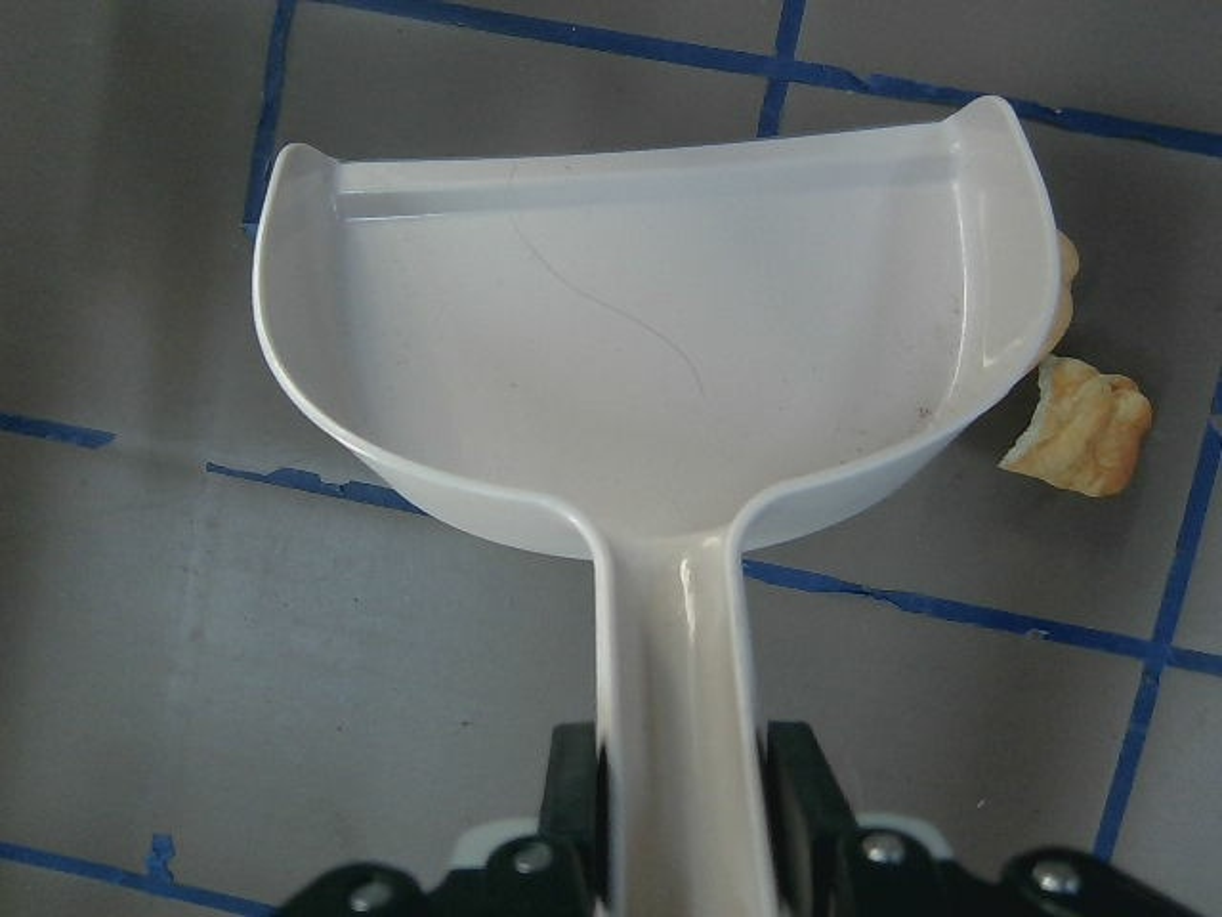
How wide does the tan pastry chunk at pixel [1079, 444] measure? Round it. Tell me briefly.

5 centimeters wide.

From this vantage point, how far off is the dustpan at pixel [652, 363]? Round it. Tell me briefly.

Estimated at 22 centimeters.

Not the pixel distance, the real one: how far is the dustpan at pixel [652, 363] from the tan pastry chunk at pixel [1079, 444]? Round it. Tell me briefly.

Somewhere around 28 centimeters.

